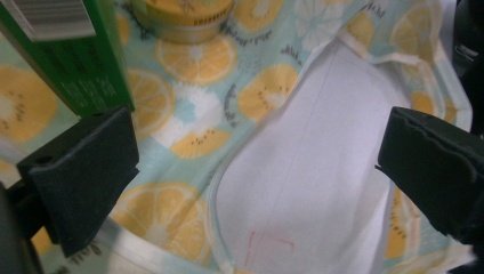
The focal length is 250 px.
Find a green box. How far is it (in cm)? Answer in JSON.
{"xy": [70, 58], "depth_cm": 9.4}
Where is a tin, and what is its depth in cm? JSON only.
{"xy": [184, 17], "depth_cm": 15.1}
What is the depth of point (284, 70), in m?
0.15
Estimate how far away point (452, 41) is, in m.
0.25
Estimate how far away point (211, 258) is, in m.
0.12
